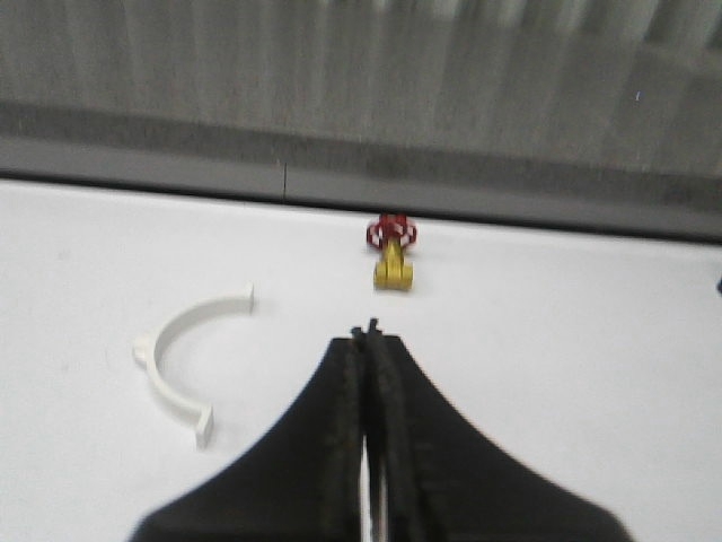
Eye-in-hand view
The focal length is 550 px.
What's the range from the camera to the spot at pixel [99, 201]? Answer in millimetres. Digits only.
583

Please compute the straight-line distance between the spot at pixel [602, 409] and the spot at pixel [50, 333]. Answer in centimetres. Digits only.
43.0

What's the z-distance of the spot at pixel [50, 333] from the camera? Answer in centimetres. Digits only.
43.0

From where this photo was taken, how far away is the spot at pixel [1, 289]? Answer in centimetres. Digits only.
46.2

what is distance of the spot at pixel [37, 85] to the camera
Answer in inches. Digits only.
21.2

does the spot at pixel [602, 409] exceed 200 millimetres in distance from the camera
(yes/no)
yes

